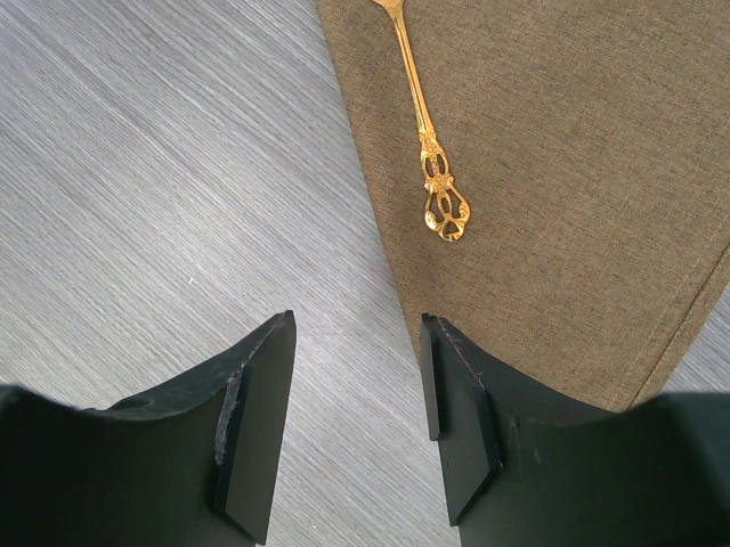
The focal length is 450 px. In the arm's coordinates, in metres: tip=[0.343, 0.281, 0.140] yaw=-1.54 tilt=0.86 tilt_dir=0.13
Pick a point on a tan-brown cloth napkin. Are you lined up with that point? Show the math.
Tan-brown cloth napkin: at (582, 113)
Where the gripper would land if it went straight down: (384, 299)
Error right in the image ≈ 0.110 m
Error up in the image ≈ 0.107 m
Image right, in the arm's axes = (cos(yaw), sin(yaw)) = (cos(-1.54), sin(-1.54)) = (0.031, -1.000)
Image up, in the arm's axes = (-sin(yaw), cos(yaw)) = (1.000, 0.031)
Move = error right * image right + error up * image up = 0.110 * (0.031, -1.000) + 0.107 * (1.000, 0.031) = (0.110, -0.107) m
New position = tip + move = (0.343, 0.281) + (0.110, -0.107) = (0.453, 0.174) m
Distance to move = sqrt(0.110^2 + (-0.107)^2) = 0.153 m
Lined up (within 0.02 m)? 0.153 >= 0.02, so no
